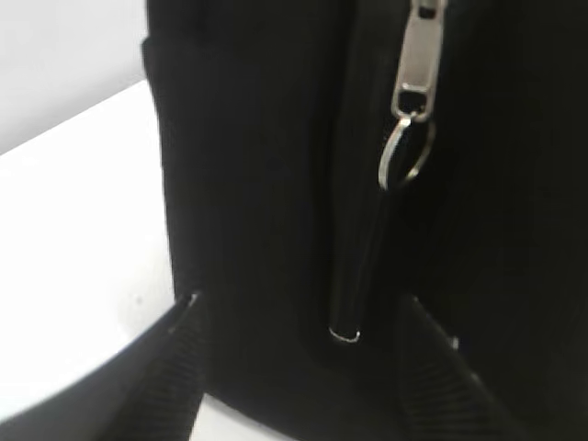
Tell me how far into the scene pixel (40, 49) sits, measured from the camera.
approximately 13.7 inches
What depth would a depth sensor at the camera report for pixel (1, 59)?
approximately 12.9 inches
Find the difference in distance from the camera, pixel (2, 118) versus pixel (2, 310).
approximately 5.2 inches
